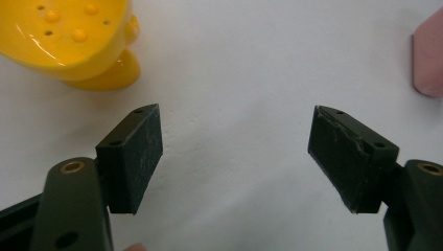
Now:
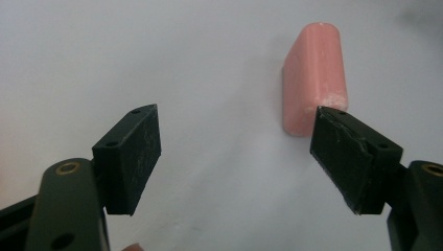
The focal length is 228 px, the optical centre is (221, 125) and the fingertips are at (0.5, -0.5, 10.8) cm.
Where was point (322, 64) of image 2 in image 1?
out of view
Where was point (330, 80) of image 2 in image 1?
out of view
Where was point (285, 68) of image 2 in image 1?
[416, 36]
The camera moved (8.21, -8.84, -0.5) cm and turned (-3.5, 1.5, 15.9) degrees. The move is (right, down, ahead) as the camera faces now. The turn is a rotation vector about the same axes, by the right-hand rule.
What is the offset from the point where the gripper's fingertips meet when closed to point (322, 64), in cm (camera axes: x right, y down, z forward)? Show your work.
In image 1: out of view, so can't triangulate
Depth by eye ~ 15.7 cm
Right of the camera = (x - centre x) * depth / focal length = (322 - 221) * 15.7 / 228 = 7.0 cm
Down from the camera = (y - centre y) * depth / focal length = (64 - 125) * 15.7 / 228 = -4.2 cm
Offset = (right, down, depth) - fingertips = (7.0, -4.2, 15.7) - (0.5, -0.5, 10.8) = (6.5, -3.7, 4.9) cm
Is that point where the fingertips would close? no
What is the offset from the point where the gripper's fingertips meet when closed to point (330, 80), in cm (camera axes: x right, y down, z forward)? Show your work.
In image 1: out of view, so can't triangulate
Depth by eye ~ 15.1 cm
Right of the camera = (x - centre x) * depth / focal length = (330 - 221) * 15.1 / 228 = 7.2 cm
Down from the camera = (y - centre y) * depth / focal length = (80 - 125) * 15.1 / 228 = -3.0 cm
Offset = (right, down, depth) - fingertips = (7.2, -3.0, 15.1) - (0.5, -0.5, 10.8) = (6.7, -2.5, 4.3) cm
Is that point where the fingertips would close? no
